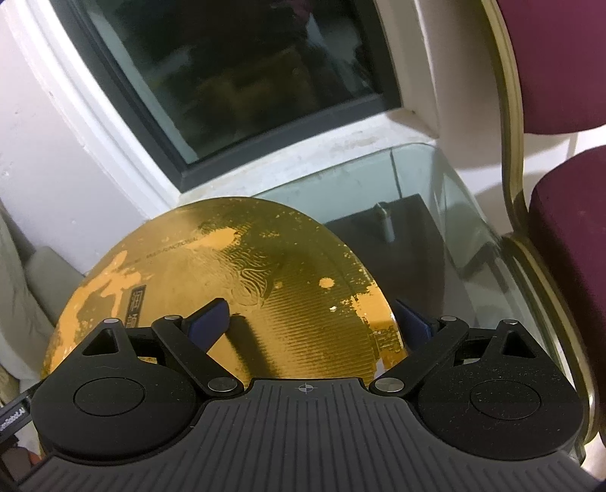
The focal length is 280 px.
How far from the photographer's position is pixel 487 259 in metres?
0.299

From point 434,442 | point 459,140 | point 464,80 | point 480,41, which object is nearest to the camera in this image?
point 434,442

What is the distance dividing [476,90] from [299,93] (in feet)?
0.996

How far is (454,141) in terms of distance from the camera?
0.393 meters

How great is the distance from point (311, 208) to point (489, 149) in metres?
0.312

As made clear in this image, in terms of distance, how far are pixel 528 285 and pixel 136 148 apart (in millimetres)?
638

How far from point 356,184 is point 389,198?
56mm

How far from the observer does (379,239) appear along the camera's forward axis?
0.376 m

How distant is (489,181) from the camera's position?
42.0 cm

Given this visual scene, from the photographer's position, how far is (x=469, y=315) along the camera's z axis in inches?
10.68

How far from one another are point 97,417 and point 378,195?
0.408 meters

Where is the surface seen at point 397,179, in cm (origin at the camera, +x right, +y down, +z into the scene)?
(13.3, -10.0, 40.7)

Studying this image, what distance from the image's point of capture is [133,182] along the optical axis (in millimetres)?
425

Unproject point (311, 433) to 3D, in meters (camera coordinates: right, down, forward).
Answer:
(0.000, 0.035, 0.044)

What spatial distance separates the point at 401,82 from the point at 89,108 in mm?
555

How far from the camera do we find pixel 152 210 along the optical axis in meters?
0.459

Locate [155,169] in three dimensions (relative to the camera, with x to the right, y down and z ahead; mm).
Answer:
(-297, -146, 472)

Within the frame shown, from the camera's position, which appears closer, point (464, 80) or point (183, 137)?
point (464, 80)

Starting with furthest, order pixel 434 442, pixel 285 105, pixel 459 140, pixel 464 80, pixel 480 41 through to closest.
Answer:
pixel 285 105, pixel 459 140, pixel 464 80, pixel 480 41, pixel 434 442

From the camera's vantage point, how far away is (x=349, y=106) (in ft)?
1.549

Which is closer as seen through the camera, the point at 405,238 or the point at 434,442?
the point at 434,442

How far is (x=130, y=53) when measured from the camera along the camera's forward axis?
354 millimetres

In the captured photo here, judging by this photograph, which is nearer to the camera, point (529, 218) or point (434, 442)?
point (434, 442)
